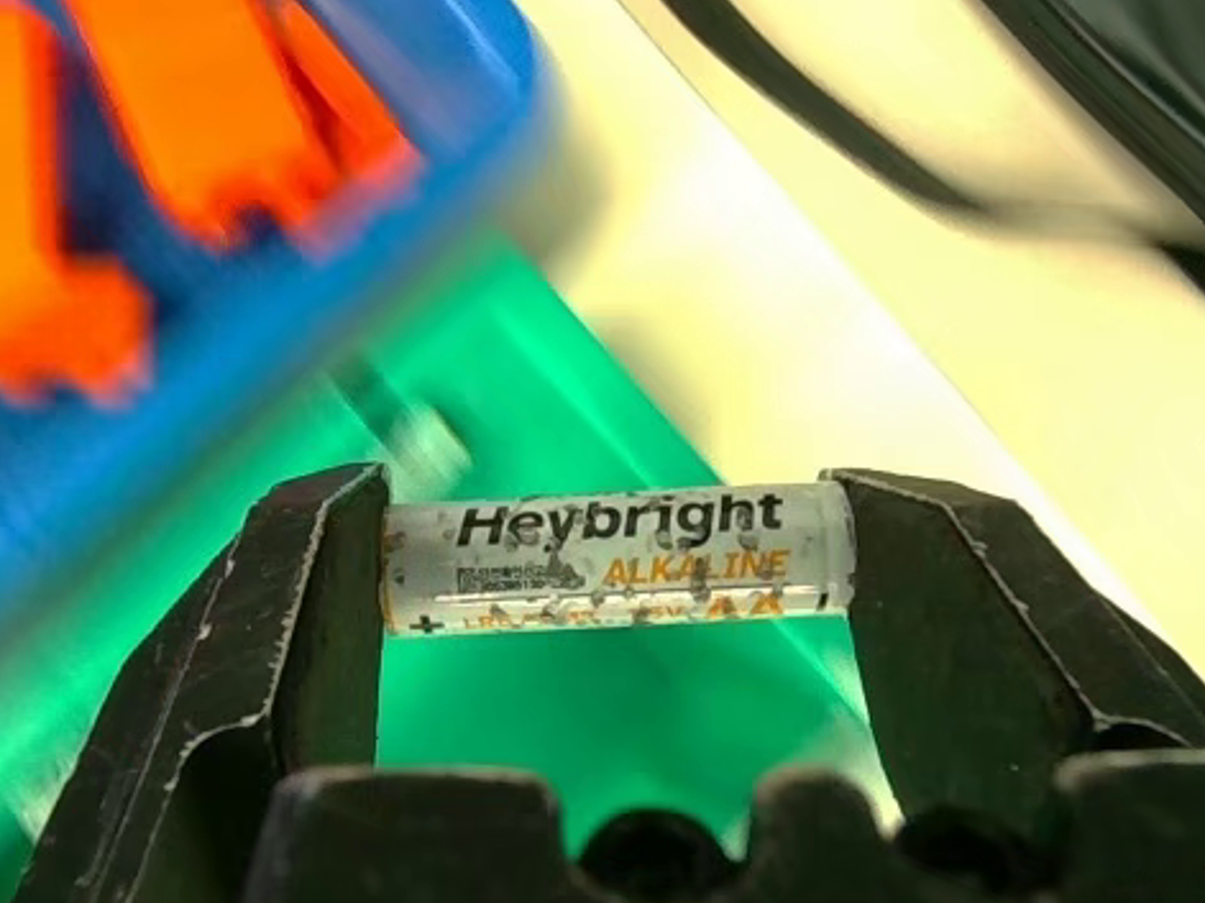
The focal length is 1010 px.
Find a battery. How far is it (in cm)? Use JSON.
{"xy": [727, 551], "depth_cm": 10.2}
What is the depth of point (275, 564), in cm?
7.4
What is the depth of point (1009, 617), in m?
0.07
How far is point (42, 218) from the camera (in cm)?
18.1
